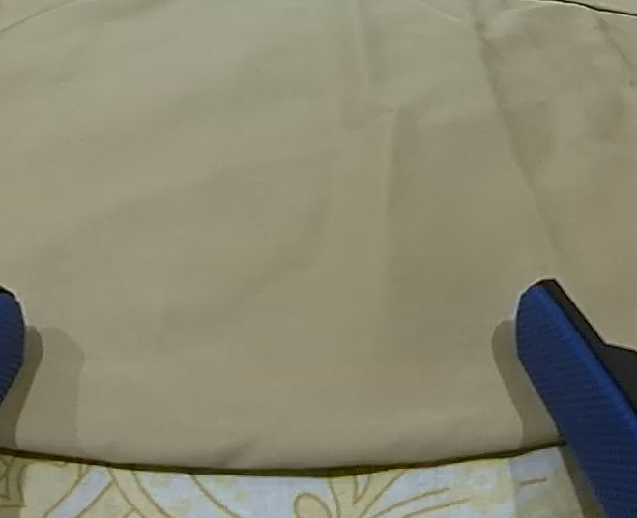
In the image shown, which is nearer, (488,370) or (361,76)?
(488,370)

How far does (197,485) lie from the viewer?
0.303ft

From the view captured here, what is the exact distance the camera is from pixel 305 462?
3.79 inches

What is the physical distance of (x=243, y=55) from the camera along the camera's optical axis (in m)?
0.165

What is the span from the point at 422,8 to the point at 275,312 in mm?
135

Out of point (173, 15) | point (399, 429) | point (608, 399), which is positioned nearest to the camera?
point (608, 399)

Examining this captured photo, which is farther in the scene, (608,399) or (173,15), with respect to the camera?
(173,15)

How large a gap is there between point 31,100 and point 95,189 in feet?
0.140

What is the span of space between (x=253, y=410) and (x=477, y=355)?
42 millimetres

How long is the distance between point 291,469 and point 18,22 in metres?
0.169

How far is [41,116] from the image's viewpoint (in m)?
0.143

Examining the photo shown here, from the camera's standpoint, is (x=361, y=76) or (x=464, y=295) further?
(x=361, y=76)

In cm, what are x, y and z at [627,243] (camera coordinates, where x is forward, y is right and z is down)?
(12.7, 7.3, -0.1)

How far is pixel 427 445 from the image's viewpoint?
9.8cm

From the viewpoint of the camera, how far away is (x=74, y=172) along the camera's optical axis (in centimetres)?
13.2

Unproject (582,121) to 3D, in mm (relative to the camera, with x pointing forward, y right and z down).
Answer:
(158, 78, -37)

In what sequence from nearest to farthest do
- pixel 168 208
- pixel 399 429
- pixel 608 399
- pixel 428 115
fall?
pixel 608 399
pixel 399 429
pixel 168 208
pixel 428 115

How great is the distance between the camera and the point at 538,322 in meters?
0.101

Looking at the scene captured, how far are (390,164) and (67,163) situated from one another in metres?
0.078

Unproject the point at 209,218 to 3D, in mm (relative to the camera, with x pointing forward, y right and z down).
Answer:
(127, -23, -8)

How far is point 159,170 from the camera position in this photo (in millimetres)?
135

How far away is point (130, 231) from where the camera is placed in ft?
0.405

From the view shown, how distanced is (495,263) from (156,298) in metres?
0.070
